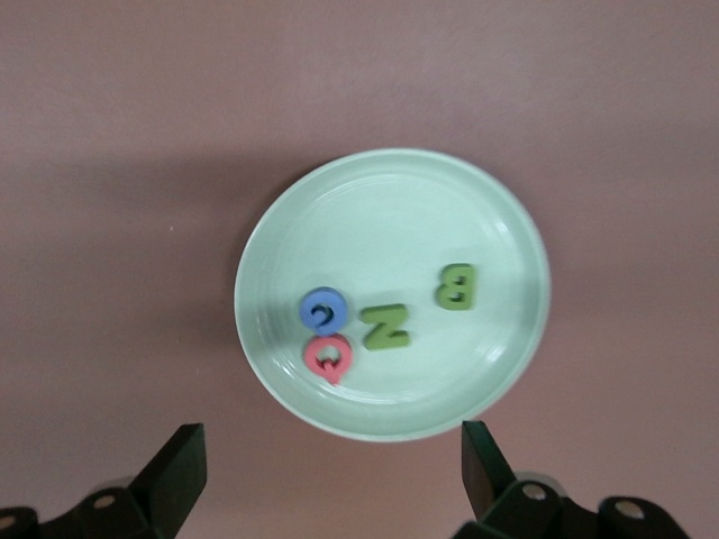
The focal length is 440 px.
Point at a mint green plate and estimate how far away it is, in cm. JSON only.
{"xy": [282, 225], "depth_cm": 26.1}
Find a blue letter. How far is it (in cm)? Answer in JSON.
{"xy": [322, 309], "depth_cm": 28.6}
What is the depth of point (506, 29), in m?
0.248
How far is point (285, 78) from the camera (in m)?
0.250
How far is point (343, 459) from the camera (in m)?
0.334
